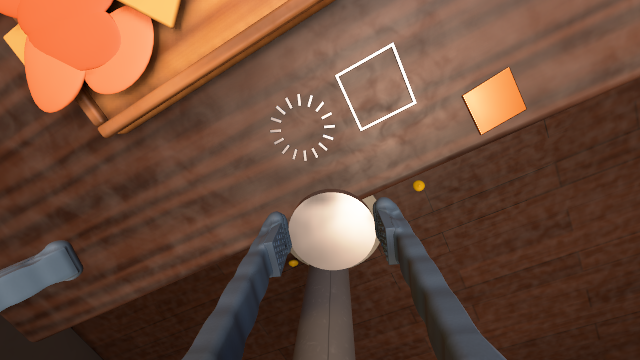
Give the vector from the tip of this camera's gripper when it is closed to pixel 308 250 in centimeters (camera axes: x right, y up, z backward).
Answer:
(-1.7, -2.0, -0.3)

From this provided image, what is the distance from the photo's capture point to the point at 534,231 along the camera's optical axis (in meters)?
1.148

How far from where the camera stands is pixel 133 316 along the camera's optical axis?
1.511 metres

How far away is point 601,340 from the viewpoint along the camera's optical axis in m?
1.316

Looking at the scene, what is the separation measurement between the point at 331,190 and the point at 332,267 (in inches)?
2.50

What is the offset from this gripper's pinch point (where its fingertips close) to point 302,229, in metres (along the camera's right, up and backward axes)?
(-0.022, -0.003, 0.002)

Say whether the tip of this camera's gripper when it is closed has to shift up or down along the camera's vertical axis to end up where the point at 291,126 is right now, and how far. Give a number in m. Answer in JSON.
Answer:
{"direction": "up", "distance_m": 0.116}

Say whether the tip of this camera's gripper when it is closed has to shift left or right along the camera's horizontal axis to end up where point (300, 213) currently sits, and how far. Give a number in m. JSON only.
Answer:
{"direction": "left", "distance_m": 0.023}

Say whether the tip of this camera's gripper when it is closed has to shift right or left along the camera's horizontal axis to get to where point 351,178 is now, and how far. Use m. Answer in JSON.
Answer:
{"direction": "right", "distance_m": 0.042}

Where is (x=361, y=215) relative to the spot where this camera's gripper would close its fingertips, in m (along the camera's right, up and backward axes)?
(0.022, 0.008, 0.008)

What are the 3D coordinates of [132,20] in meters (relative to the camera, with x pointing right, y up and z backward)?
(-0.226, 0.192, -0.273)

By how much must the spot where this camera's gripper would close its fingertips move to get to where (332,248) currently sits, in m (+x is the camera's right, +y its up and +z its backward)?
(0.001, -0.018, -0.002)

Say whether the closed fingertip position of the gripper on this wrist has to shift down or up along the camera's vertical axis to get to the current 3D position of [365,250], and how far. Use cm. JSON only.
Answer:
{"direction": "down", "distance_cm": 2.0}

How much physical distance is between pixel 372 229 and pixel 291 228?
0.061 meters

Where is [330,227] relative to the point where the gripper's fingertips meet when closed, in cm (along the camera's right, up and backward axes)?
(-0.1, -0.1, 0.4)

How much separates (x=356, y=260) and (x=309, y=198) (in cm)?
6.3

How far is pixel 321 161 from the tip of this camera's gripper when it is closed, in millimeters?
196

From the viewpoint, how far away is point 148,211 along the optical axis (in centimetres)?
40.6

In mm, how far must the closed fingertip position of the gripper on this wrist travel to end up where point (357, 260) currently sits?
35

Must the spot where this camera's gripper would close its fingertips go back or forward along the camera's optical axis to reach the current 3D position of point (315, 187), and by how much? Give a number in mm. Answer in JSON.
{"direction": "forward", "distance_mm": 199}
